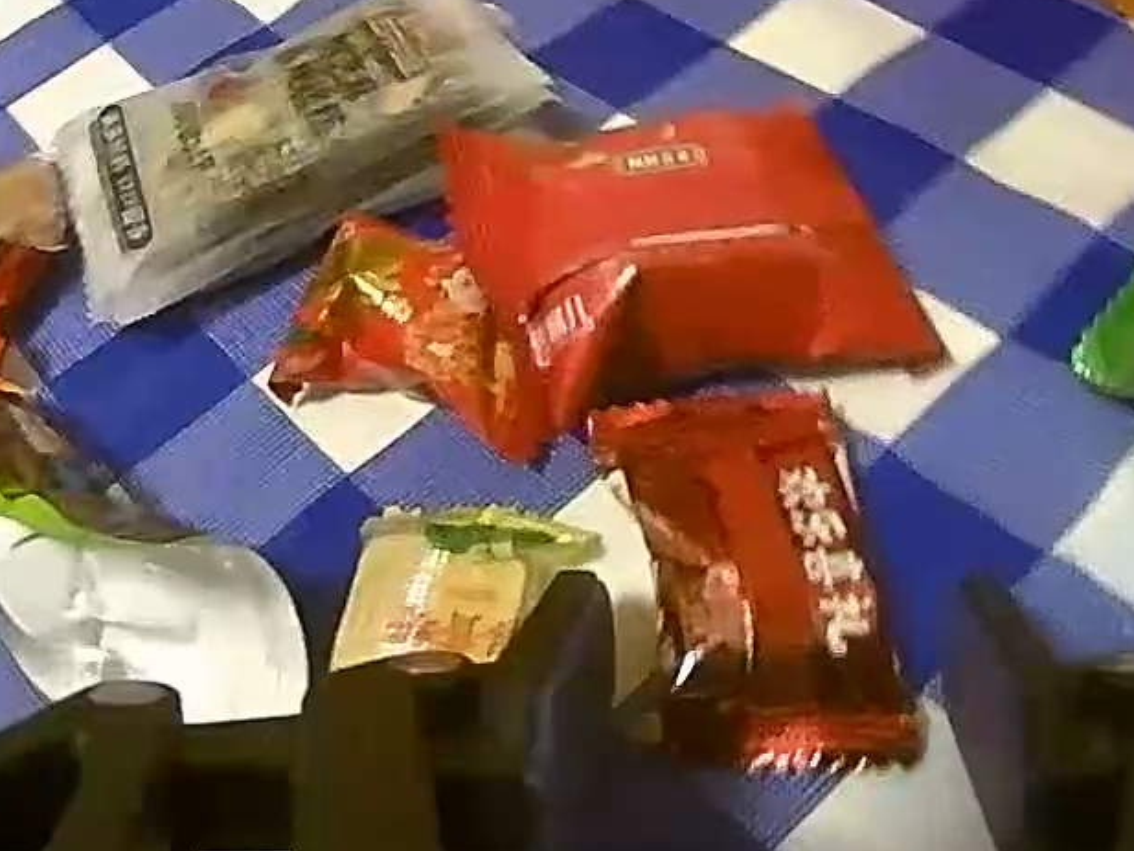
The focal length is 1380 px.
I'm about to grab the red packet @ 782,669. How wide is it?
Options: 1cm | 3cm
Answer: 3cm
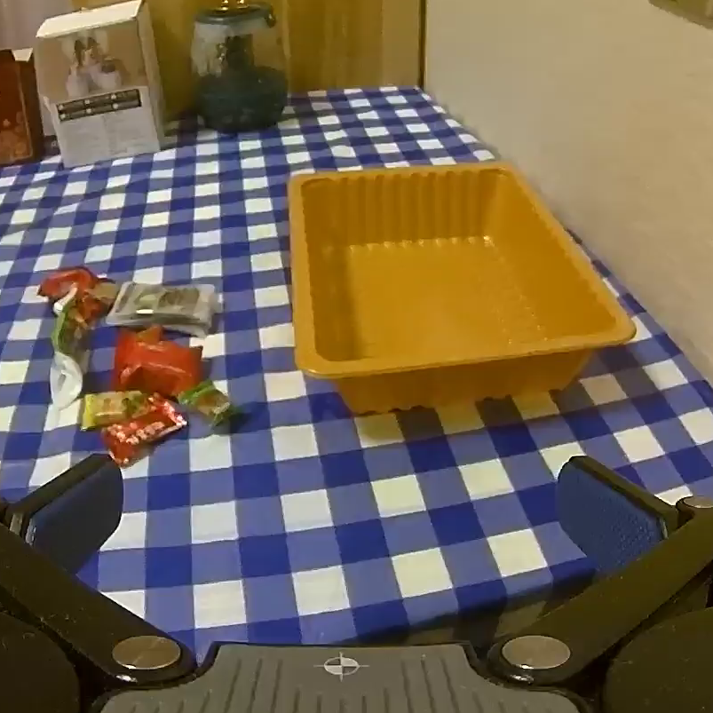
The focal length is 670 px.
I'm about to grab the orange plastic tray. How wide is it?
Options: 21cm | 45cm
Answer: 21cm
